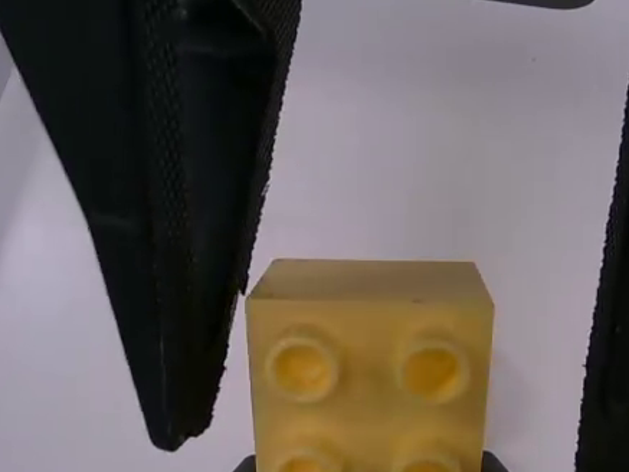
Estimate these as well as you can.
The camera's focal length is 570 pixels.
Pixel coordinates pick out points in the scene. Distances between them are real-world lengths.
> How far is the point at (264, 466) from the point at (587, 215)? No need to be exact. Say it as you would aloud.
twenty-six centimetres
> How far is the point at (490, 32) from the point at (603, 347)? No need to be exact. Say it as you would aloud.
twenty-seven centimetres
> How far is the point at (495, 428) from the point at (231, 61)? No need to be exact. Say it as you would aloud.
twenty-two centimetres
